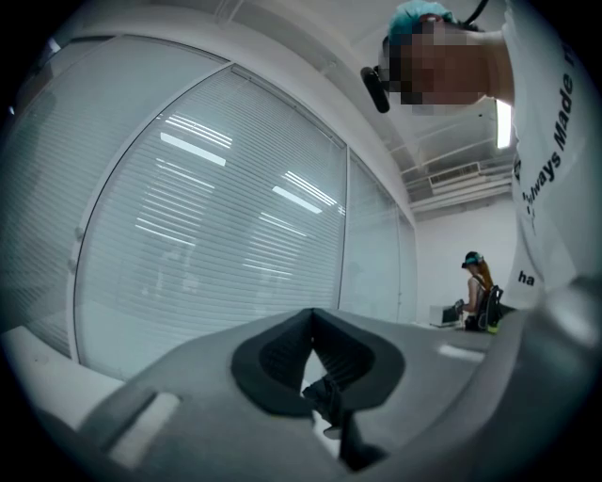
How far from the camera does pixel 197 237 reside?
0.50m

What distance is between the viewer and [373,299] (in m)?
1.17

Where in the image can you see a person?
(477, 293)

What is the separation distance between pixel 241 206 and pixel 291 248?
33.0 centimetres

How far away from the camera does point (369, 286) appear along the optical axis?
3.746 ft

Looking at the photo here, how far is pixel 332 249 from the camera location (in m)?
0.95

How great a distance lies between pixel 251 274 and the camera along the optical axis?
0.61 m

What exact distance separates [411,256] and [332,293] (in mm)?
2213

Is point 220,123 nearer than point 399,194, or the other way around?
point 220,123

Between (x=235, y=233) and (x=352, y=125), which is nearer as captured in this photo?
(x=235, y=233)

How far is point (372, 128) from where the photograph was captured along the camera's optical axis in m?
2.07

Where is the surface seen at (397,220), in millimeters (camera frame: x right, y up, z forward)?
(1441, 297, 1915)

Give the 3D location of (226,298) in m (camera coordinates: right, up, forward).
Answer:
(-0.323, -0.249, 0.535)

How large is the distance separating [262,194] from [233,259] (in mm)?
359

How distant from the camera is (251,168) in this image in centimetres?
68.6

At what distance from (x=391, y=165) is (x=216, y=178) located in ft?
9.94

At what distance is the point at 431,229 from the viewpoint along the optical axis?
2.52 meters

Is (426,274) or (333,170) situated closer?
(333,170)
